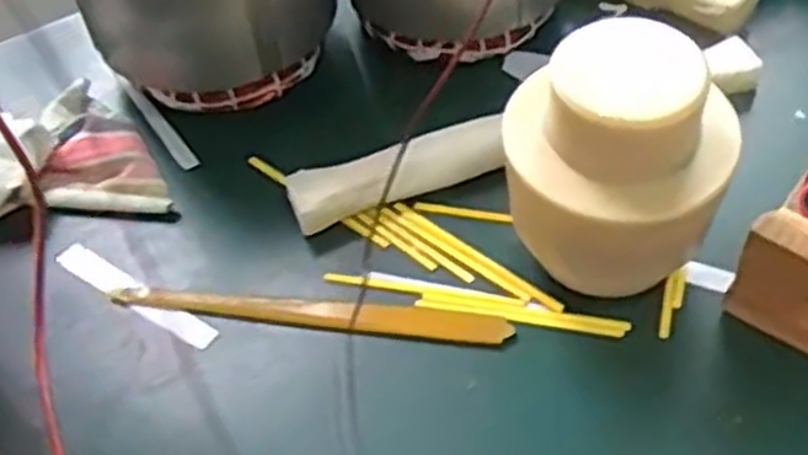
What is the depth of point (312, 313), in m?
0.49
